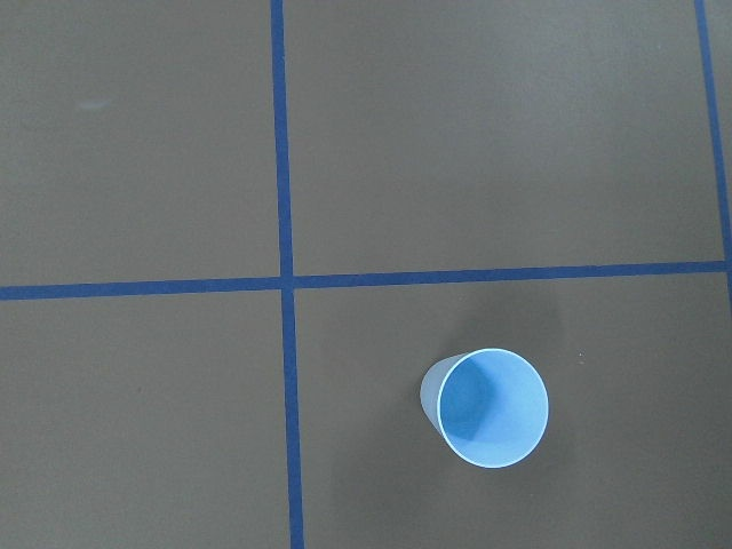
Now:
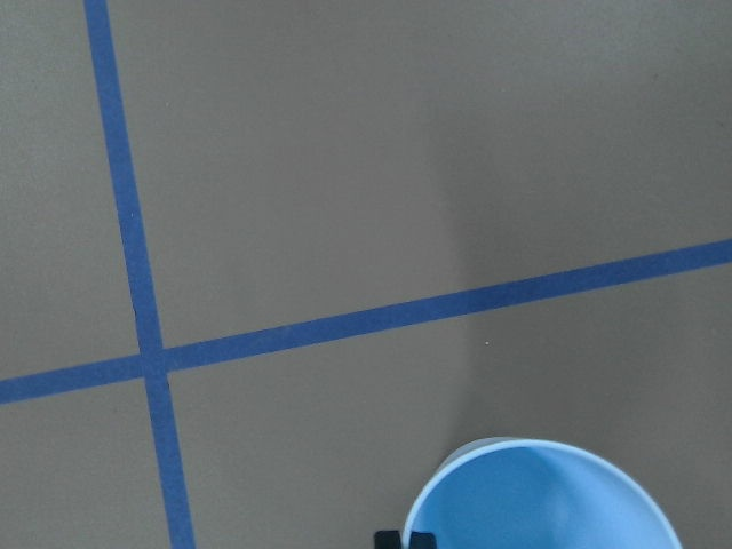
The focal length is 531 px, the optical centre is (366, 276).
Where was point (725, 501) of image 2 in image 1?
[563, 394]
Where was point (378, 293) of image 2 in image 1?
[408, 264]
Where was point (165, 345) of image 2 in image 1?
[294, 274]
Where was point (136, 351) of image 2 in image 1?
[278, 275]
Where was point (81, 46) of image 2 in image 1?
[270, 106]
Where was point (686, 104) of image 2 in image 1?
[570, 196]
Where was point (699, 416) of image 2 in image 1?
[556, 350]
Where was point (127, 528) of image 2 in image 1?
[260, 369]
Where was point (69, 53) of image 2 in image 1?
[262, 109]
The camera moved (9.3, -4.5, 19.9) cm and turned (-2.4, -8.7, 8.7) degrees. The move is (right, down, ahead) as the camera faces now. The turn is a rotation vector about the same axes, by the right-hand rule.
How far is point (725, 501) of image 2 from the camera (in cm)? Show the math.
Match in image 1: (563, 394)
Lens distortion: small
With the camera's turn undone = (563, 394) rotated by (2.4, 8.7, -8.7) degrees = (674, 339)
Disparity in y = 339 - 501 = -162 px
Pixels from centre = 339 - 276 = 63 px
Depth = (focal length * move down - pixels from centre * move ahead) / disparity = (531 * (-4.5) - 63 * 19.9) / (-162) = (-2389.5 - 1253.7) / (-162) = -3643.2 / (-162) = 22.5 cm
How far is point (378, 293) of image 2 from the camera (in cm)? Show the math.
Match in image 1: (408, 264)
Lens distortion: small
With the camera's turn undone = (408, 264) rotated by (2.4, 8.7, -8.7) degrees = (487, 229)
Disparity in x = 487 - 378 = 109 px
Pixels from centre = 487 - 366 = 121 px
Depth = (focal length * move right - pixels from centre * move ahead) / disparity = (531 * 9.3 - 121 * 19.9) / 109 = (4938.3 - 2407.9) / 109 = 2530.4 / 109 = 23.2 cm
